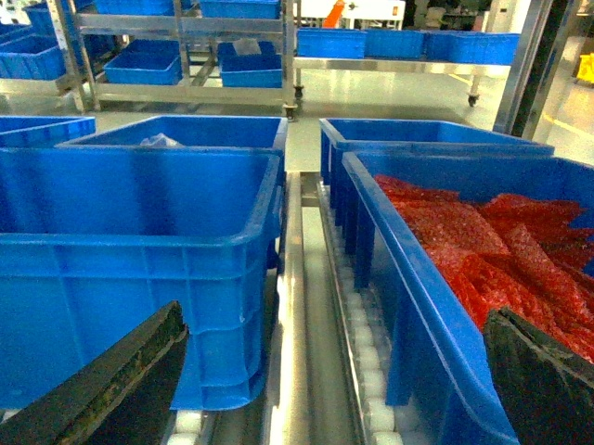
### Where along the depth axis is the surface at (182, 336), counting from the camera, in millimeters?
98 mm

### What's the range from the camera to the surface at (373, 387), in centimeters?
35.9 cm

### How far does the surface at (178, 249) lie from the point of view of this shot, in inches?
10.1 in

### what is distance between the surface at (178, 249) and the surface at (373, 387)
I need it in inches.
9.1 in

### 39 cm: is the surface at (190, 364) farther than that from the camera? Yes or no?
No

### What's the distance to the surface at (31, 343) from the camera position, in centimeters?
28.8 cm

